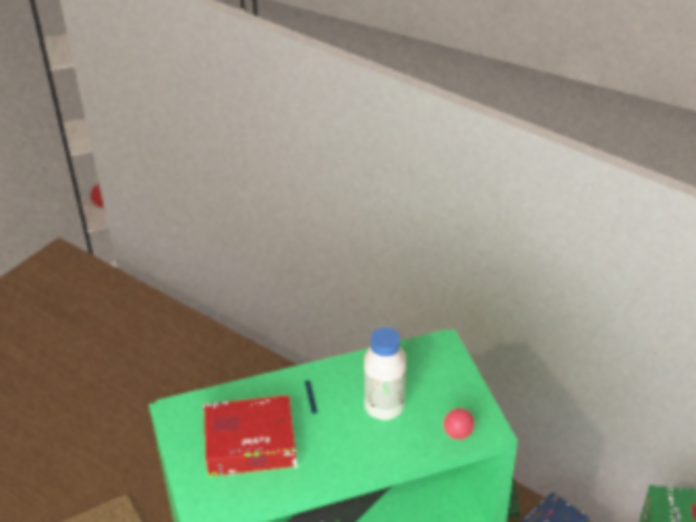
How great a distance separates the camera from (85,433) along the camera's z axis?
178.3cm

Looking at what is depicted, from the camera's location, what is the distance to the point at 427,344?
48.94 inches

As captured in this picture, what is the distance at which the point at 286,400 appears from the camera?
1.146 m

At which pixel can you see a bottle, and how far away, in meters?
(384, 375), 1.117 meters

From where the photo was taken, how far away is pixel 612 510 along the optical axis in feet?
5.869

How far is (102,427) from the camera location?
1792 millimetres

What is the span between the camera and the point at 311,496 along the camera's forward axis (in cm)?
108.8

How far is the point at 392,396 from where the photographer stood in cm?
113.9

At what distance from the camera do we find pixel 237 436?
1112 millimetres
